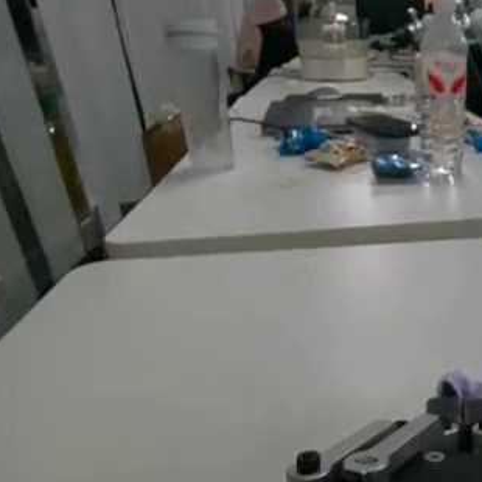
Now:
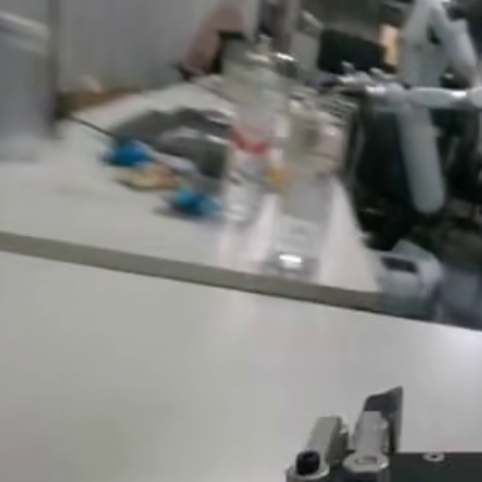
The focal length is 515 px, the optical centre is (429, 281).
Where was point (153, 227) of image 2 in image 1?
[381, 198]
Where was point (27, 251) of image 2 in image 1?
[299, 248]
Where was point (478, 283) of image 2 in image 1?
out of view
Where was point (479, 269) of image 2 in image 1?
out of view
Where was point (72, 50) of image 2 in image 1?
[147, 82]
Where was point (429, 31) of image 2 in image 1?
out of view
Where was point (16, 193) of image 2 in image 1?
[245, 198]
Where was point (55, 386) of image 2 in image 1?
out of view
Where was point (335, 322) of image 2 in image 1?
out of view
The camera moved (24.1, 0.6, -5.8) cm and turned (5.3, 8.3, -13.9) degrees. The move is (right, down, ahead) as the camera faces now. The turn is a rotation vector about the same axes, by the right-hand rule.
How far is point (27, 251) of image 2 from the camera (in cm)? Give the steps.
Same point in image 1: (299, 248)
Lens distortion: too large to triangulate
Depth ≈ 55.3 cm
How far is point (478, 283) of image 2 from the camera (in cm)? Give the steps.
Same point in image 1: out of view, so can't triangulate
Depth ≈ 328.1 cm
